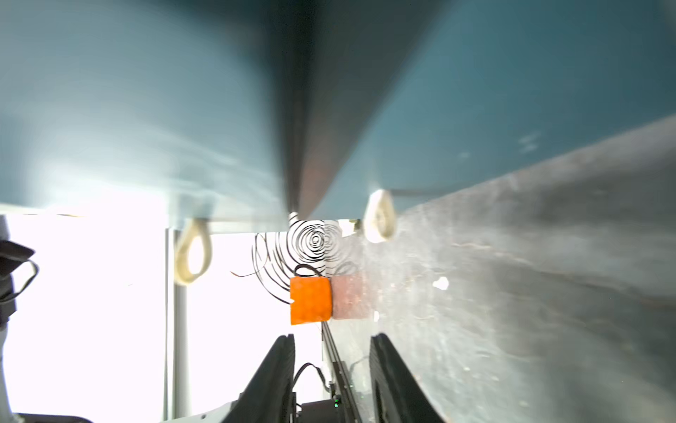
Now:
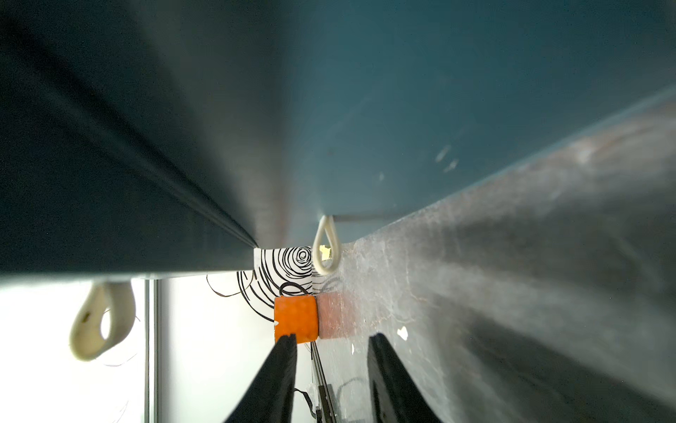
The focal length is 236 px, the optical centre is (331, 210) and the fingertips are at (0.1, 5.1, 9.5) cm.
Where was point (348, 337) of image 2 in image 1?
[371, 307]
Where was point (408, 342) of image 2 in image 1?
[448, 290]
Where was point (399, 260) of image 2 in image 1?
[439, 215]
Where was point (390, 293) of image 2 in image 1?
[427, 249]
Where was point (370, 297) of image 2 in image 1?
[401, 260]
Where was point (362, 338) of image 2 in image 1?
[389, 303]
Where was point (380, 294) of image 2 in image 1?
[415, 253]
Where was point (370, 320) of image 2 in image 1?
[400, 282]
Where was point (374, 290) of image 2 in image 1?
[406, 252]
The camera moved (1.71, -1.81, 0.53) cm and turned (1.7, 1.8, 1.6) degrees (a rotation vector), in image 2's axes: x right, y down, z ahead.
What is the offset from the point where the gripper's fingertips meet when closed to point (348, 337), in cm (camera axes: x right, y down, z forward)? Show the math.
In image 1: (371, 307)
Lens distortion: small
Without the rotation = (371, 307) rotated by (-1.7, -1.8, -1.6) degrees = (367, 314)
Disparity in y = 314 - 337 = -23 px
Pixels from centre = 314 - 210 = 104 px
Depth = (focal length * move down - pixels from centre * move ahead) / disparity = (236 * (-1.81) - 104 * 0.53) / (-23) = (-427.16 - 55.12) / (-23) = -482.28 / (-23) = 21.0 cm
Right of the camera ~ 1.5 cm
Down from the camera ~ 10.5 cm
Offset = (right, down, depth) - fingertips = (1.5, 10.5, 21.0) - (0.1, 5.1, 9.5) = (1.4, 5.4, 11.5) cm
Between the fingers? no
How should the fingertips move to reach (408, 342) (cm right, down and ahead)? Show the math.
In image 1: (448, 290)
Lens distortion: small, but non-square pixels can throw off triangulation
Depth ~ 10.3 cm
Right of the camera ~ 3.4 cm
Down from the camera ~ 5.3 cm
Offset = (right, down, depth) - fingertips = (3.4, 5.3, 10.3) - (0.1, 5.1, 9.5) = (3.3, 0.2, 0.8) cm
Between the fingers? maybe
